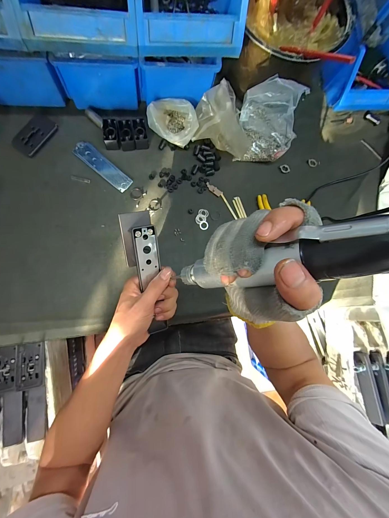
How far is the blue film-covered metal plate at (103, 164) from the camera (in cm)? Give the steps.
Opposite edges: (76, 144), (129, 187)
Real size: about 14.5 cm
Size in the image = sqrt((129 - 76)^2 + (187 - 144)^2) = 68 px
Focal length: about 220 px
Depth = focal length * real size / size in the image = 220 * 14.5 / 68 = 46.9 cm
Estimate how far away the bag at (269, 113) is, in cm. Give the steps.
Opposite edges: (277, 75), (250, 162)
Real size: about 18.5 cm
Size in the image = sqrt((277 - 250)^2 + (162 - 75)^2) = 91 px
Depth = focal length * real size / size in the image = 220 * 18.5 / 91 = 44.7 cm
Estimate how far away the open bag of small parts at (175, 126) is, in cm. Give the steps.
Opposite edges: (147, 123), (198, 123)
Real size: about 10.8 cm
Size in the image = 198 - 147 = 51 px
Depth = focal length * real size / size in the image = 220 * 10.8 / 51 = 46.6 cm
